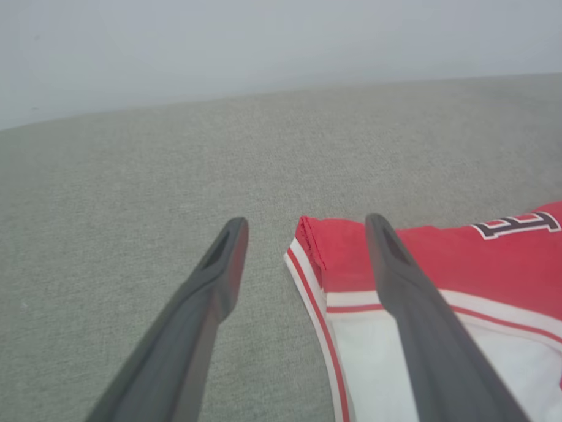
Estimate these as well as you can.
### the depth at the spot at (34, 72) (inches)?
20.1

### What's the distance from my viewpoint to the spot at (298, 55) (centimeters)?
54.9

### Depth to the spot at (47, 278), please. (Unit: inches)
9.5

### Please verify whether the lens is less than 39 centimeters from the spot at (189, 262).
Yep.

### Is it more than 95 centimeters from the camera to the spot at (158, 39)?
Nope.

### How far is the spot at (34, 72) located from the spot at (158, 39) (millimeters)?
206

